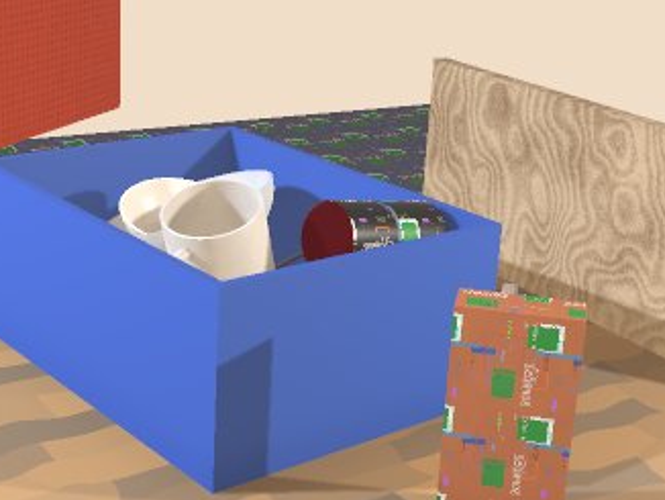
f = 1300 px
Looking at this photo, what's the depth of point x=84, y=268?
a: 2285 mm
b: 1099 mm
b
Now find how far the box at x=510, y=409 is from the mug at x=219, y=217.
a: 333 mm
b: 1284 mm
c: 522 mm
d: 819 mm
a
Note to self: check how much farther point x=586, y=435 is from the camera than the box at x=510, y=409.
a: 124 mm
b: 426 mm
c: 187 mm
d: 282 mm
c
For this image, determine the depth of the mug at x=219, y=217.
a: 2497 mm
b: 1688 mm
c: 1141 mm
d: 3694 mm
c
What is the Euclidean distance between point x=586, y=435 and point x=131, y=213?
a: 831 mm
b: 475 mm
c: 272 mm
b
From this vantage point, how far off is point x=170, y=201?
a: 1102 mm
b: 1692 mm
a
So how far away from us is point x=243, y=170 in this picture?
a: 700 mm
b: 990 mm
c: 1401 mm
c
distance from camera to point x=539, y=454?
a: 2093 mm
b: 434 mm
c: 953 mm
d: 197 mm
c
